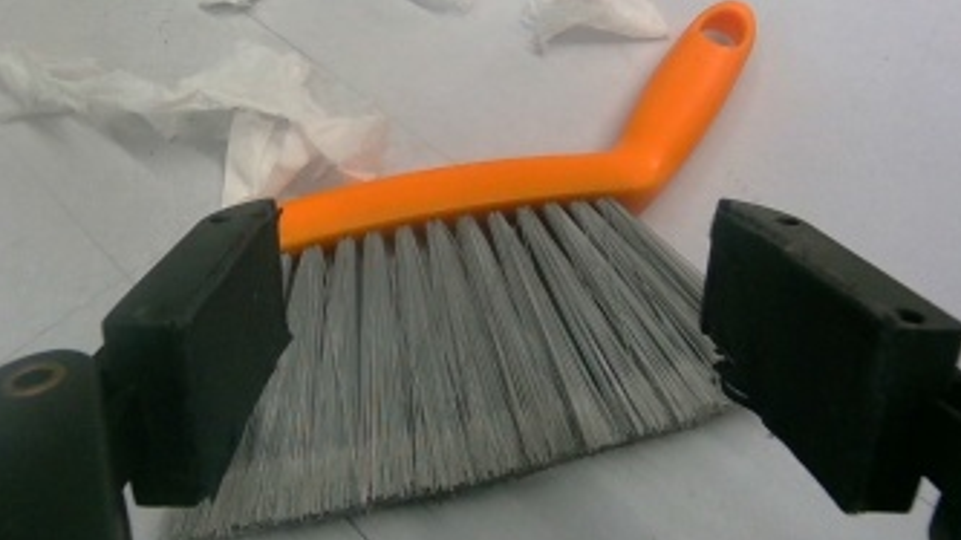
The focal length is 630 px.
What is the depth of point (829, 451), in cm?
7.3
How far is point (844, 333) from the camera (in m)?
0.071
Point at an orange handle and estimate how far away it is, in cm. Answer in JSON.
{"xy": [627, 171], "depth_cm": 17.5}
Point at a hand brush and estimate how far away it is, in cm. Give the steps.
Location: (500, 350)
Edge pixels: (414, 173), (547, 464)
Apparent span = sqrt((547 - 414)**2 + (464 - 173)**2) = 320 px
Physical span ~ 7.8 cm
Depth = focal length * physical span / apparent span = 630 * 7.8 / 320 = 15.4 cm
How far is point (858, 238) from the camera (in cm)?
19.0
